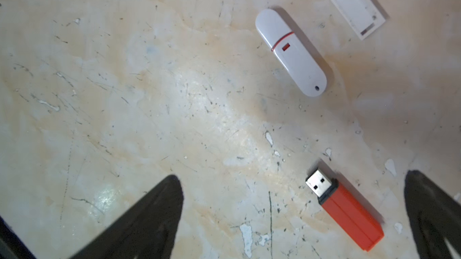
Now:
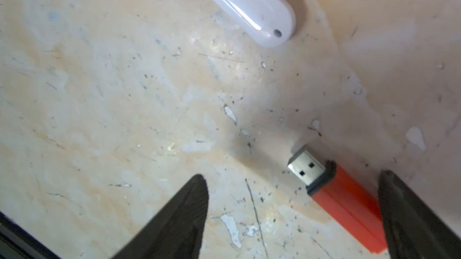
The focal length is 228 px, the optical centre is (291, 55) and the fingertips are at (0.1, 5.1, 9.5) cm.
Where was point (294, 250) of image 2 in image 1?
[296, 258]
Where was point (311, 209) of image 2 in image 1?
[315, 220]
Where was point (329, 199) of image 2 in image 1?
[333, 207]
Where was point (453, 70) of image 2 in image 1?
[412, 125]
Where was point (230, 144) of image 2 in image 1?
[263, 161]
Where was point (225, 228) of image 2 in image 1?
[241, 237]
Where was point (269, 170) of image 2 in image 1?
[288, 185]
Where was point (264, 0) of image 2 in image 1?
[312, 68]
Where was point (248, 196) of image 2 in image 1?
[268, 207]
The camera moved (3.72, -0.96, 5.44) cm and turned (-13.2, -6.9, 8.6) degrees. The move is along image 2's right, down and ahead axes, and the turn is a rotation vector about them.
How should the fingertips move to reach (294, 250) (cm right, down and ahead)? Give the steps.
Same point in image 1: (296, 258)
Lens distortion: small
Corrected for the turn = (296, 258) rotated by (13.2, 6.9, -8.6) degrees = (344, 177)
Disparity in y = 177 − 250 = -73 px
Pixels from centre = 177 − 55 = 122 px
Depth = (focal length × move down − pixels from centre × move ahead) / disparity = (228 × (-0.96) − 122 × 5.44) / (-73) = (-218.88 − 663.68) / (-73) = -882.56 / (-73) = 12.1 cm
Right of the camera ≈ 0.1 cm
Down from the camera ≈ 9.7 cm
From the fingertips = (right, down, depth) − fingertips = (0.1, 9.7, 12.1) − (0.1, 5.1, 9.5) = (0.0, 4.6, 2.6) cm
Is that point where the fingertips would close? no
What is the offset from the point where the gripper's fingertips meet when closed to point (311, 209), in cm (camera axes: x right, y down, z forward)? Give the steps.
Same point in image 1: (315, 220)
Lens distortion: small
Corrected for the turn = (315, 220) rotated by (13.2, 6.9, -8.6) degrees = (357, 147)
Disparity in y = 147 − 209 = -62 px
Pixels from centre = 147 − 55 = 92 px
Depth = (focal length × move down − pixels from centre × move ahead) / disparity = (228 × (-0.96) − 92 × 5.44) / (-62) = (-218.88 − 500.48) / (-62) = -719.36 / (-62) = 11.6 cm
Right of the camera ≈ 1.0 cm
Down from the camera ≈ 7.3 cm
From the fingertips = (right, down, depth) − fingertips = (1.0, 7.3, 11.6) − (0.1, 5.1, 9.5) = (0.9, 2.2, 2.1) cm
Is that point where the fingertips would close? no
